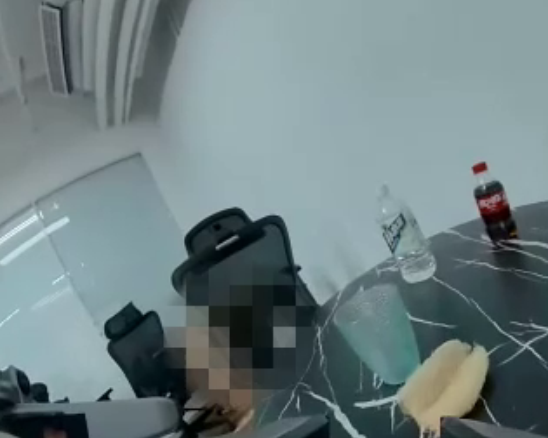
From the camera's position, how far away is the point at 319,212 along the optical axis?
4.545 feet

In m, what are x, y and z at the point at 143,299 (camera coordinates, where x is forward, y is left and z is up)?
(2.396, 1.215, -0.659)

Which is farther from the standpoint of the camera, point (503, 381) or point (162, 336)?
point (162, 336)

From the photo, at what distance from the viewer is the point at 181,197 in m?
2.878

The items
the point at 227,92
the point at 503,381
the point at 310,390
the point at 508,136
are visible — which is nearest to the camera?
the point at 503,381

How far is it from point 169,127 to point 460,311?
2.829 meters

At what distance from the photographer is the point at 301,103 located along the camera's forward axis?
1248 millimetres

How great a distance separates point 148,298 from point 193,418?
1136 millimetres

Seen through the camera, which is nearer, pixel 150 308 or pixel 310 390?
pixel 310 390

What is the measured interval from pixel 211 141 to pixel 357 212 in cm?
129.3

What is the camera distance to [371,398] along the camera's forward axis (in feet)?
0.752

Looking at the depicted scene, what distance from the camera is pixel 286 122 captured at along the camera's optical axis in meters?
1.370

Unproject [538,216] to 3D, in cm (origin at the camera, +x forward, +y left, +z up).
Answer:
(37.6, -53.6, 4.4)

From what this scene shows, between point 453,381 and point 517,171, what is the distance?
75.0 cm

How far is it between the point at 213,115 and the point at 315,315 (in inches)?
66.72

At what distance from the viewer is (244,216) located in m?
1.238

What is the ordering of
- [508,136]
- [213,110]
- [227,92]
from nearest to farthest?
[508,136] < [227,92] < [213,110]

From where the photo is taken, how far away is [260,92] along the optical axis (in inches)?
57.72

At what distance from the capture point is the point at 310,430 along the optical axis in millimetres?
78

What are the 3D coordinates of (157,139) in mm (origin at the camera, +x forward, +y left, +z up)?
(2934, 1229, 838)

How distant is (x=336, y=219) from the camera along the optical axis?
51.62 inches

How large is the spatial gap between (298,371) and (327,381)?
9.0cm

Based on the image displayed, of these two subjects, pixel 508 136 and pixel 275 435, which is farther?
pixel 508 136
